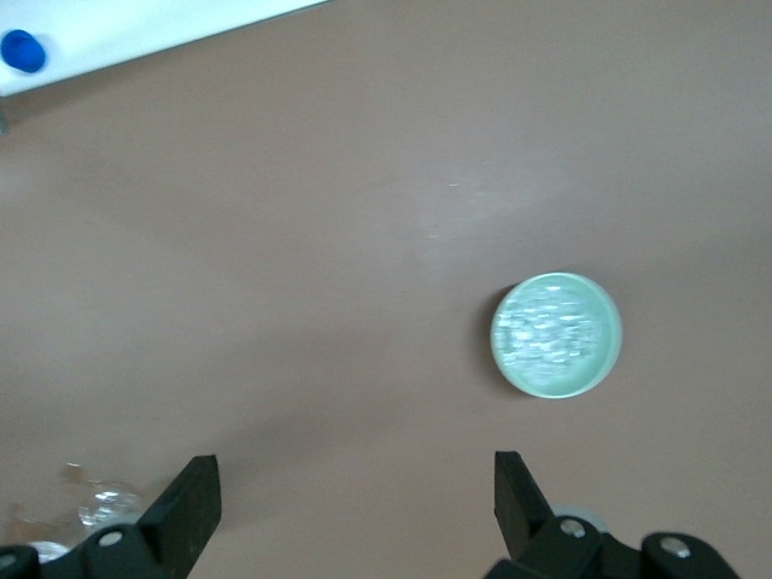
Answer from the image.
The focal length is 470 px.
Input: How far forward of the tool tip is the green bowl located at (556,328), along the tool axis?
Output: 359 mm
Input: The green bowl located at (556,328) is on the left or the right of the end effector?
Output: right
